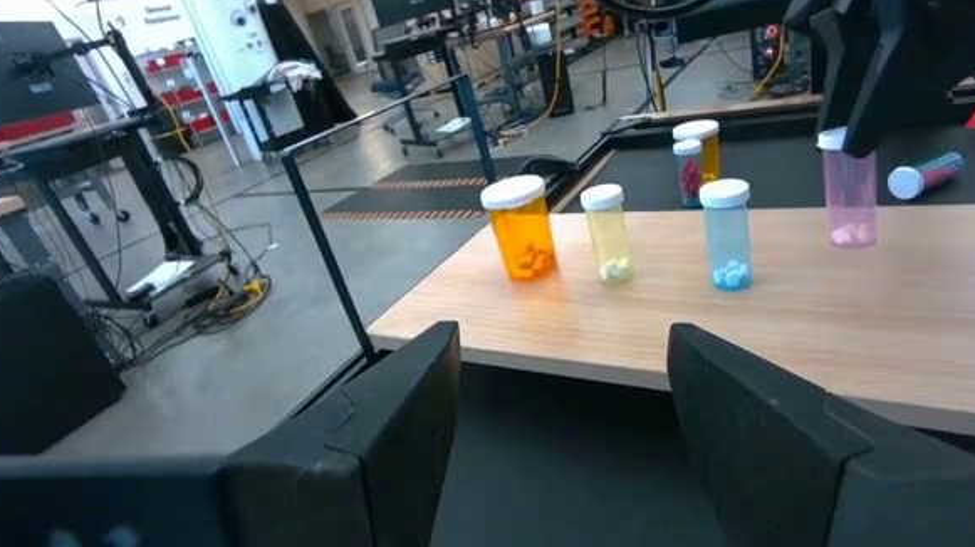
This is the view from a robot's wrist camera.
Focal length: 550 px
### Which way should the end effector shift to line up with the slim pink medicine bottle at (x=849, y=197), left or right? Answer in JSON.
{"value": "right"}

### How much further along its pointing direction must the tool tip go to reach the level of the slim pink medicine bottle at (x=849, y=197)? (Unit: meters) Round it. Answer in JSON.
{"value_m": 0.18}

